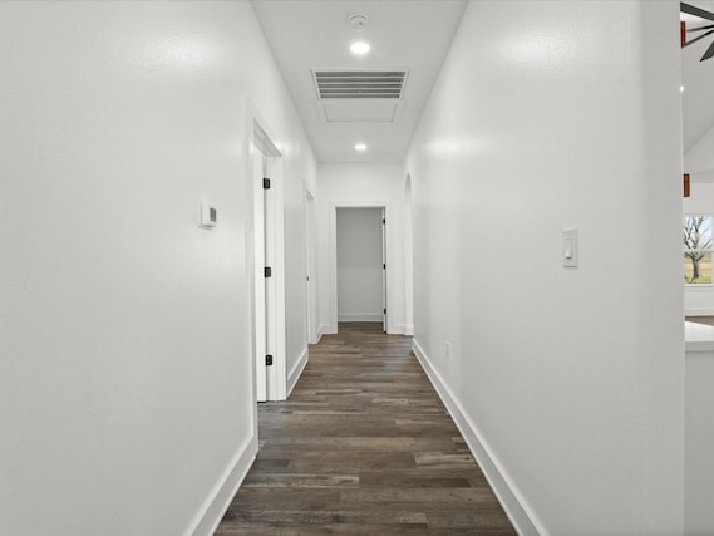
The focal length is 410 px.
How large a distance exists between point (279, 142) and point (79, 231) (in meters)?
2.51

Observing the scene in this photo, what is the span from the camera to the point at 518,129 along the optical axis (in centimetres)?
168

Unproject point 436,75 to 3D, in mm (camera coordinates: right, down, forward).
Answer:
(670, -1628, 3475)

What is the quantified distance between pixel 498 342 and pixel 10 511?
1.81 meters

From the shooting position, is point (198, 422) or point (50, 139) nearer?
point (50, 139)

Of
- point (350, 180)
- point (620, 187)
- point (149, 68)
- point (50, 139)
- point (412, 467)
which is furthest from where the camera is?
point (350, 180)

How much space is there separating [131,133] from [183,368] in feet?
2.71

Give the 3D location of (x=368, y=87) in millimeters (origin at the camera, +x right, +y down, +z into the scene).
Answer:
(102, -1626, 3689)

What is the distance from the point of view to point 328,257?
634cm

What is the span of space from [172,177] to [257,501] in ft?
4.99

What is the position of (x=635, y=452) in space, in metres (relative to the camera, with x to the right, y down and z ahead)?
(0.67, 0.44, 0.98)

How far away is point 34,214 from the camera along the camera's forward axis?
817 mm

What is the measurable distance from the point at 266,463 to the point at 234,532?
23.4 inches

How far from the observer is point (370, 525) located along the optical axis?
175 centimetres

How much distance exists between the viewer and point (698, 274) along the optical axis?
23.7ft

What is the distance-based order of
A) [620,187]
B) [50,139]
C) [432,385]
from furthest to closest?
[432,385] > [620,187] > [50,139]

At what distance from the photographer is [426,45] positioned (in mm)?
2982

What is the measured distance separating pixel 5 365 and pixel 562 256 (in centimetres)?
144

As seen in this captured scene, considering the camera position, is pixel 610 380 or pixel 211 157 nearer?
pixel 610 380

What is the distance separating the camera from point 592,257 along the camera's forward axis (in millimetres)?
1147

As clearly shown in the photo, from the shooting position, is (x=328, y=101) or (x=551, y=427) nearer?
(x=551, y=427)

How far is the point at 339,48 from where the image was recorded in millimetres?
2996

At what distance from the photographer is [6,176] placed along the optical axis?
75 cm
